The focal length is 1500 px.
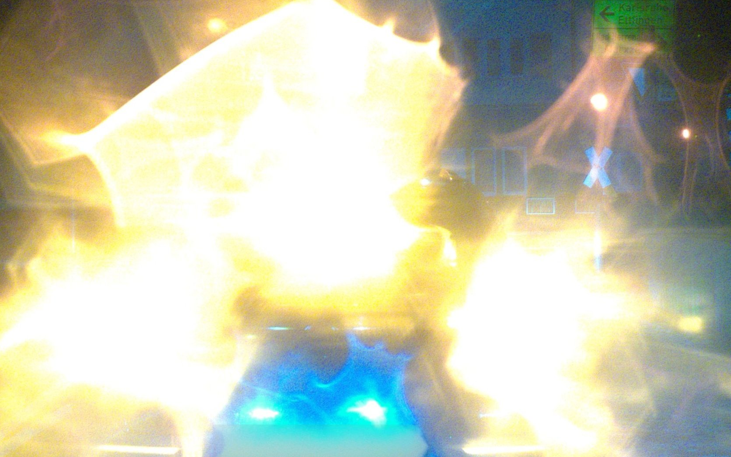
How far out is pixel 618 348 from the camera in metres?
13.9

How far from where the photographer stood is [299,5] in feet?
164

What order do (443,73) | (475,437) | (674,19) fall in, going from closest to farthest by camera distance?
(475,437), (674,19), (443,73)

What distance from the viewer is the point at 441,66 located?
161ft

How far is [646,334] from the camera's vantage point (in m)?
14.9

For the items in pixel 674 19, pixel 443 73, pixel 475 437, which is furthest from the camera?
pixel 443 73

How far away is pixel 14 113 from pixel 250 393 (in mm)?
50647

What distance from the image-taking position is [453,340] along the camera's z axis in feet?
16.2

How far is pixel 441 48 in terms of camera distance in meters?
49.1

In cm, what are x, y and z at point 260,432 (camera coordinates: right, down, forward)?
(-34, 66, 490)

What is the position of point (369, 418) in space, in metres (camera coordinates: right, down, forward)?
(0.01, 0.61, 4.88)

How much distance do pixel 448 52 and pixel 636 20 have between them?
2279 centimetres

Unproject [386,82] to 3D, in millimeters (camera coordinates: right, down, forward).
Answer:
(694, -4794, 49685)

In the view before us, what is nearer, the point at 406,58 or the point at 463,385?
the point at 463,385

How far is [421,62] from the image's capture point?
4931cm

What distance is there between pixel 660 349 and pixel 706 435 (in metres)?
4.76

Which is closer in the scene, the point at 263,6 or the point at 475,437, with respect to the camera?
the point at 475,437

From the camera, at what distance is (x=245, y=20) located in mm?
50414

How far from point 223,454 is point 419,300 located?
0.81 m

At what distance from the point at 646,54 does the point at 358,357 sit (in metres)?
22.4

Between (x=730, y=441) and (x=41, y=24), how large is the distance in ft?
217

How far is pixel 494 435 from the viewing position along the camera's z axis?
16.1ft
